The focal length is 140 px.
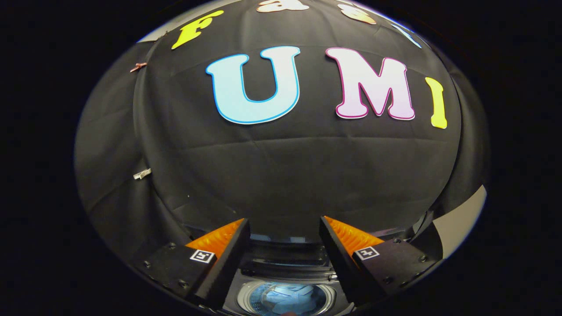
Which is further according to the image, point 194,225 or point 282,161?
point 194,225

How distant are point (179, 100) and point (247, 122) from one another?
1.077ft

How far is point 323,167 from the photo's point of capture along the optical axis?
0.50 meters

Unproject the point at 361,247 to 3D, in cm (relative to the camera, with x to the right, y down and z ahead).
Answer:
(5.7, 7.1, 7.9)

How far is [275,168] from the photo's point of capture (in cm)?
51.6

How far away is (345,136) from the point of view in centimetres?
44.9

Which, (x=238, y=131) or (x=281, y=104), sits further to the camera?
(x=238, y=131)

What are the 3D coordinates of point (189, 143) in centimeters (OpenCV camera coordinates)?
(-38.5, -9.4, 48.5)

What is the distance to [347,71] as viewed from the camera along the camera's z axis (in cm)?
34.5

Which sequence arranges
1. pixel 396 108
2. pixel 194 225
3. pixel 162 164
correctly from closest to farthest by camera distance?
1. pixel 396 108
2. pixel 162 164
3. pixel 194 225

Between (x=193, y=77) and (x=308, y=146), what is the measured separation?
53.9 cm

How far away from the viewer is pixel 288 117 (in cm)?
43.7

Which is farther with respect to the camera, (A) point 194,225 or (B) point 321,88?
(A) point 194,225

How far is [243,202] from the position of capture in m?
0.60

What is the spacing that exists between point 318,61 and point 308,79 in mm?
89

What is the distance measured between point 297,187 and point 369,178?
0.30 m

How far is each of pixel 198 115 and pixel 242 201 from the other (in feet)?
1.46

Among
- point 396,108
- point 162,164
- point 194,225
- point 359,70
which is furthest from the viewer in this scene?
point 194,225

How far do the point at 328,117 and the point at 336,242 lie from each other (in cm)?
42.6

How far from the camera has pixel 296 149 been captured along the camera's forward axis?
48.1 centimetres

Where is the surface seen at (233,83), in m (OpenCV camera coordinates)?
(-0.170, -0.310, 0.387)

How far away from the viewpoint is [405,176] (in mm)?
485

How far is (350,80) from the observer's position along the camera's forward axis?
0.36m
